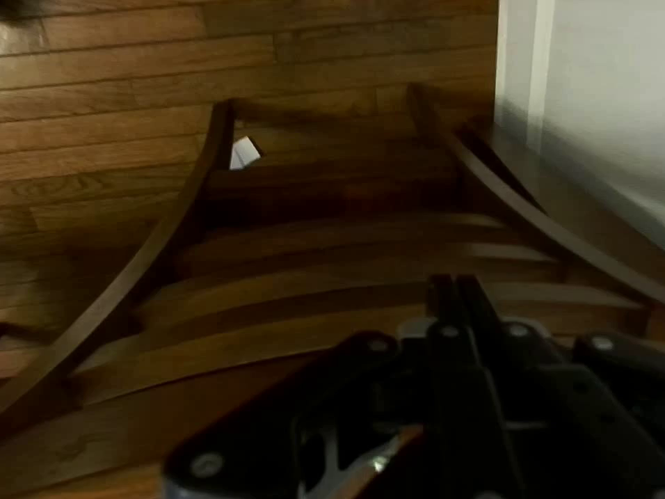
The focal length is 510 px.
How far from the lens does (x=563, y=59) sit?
80.7 cm

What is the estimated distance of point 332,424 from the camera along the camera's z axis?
103mm

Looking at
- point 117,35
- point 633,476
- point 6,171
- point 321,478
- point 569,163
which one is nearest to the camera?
point 633,476

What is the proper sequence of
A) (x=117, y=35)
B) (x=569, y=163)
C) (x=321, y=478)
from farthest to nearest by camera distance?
(x=117, y=35) > (x=569, y=163) > (x=321, y=478)

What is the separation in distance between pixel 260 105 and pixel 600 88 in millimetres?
636

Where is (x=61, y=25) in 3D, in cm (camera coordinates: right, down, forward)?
(-49.1, -40.8, 96.7)

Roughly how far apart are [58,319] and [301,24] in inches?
35.00

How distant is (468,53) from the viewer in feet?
3.403

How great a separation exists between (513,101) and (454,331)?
993mm

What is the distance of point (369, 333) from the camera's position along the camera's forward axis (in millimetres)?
123

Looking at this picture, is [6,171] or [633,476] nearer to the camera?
[633,476]

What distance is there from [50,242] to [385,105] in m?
0.793

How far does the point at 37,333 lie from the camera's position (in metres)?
1.280

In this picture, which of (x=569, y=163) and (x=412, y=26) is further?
(x=412, y=26)

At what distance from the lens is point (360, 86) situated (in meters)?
1.054

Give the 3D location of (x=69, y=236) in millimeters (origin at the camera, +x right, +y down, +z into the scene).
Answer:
(-576, -29, 1166)

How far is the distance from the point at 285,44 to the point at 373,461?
3.293ft

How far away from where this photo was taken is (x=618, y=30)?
672 mm

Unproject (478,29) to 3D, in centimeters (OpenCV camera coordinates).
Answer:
(29.4, -44.4, 101.7)

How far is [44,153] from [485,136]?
887 millimetres

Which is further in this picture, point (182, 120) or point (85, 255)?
point (85, 255)

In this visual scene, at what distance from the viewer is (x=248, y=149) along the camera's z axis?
3.614 feet

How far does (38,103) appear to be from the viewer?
102.8 cm
